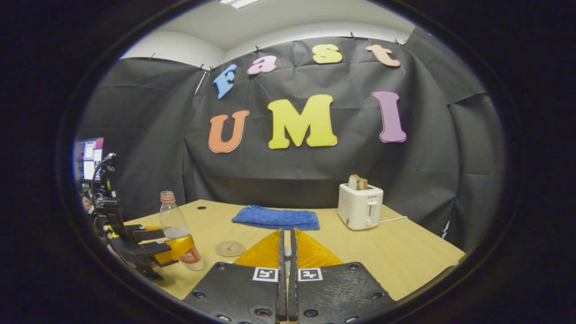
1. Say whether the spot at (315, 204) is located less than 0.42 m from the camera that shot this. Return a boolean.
false
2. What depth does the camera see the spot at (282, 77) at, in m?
around 0.758 m
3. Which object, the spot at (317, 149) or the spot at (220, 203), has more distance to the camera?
the spot at (220, 203)
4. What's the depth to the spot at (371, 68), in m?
around 0.554 m
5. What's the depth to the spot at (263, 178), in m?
around 0.747 m
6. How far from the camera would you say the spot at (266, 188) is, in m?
around 0.750 m
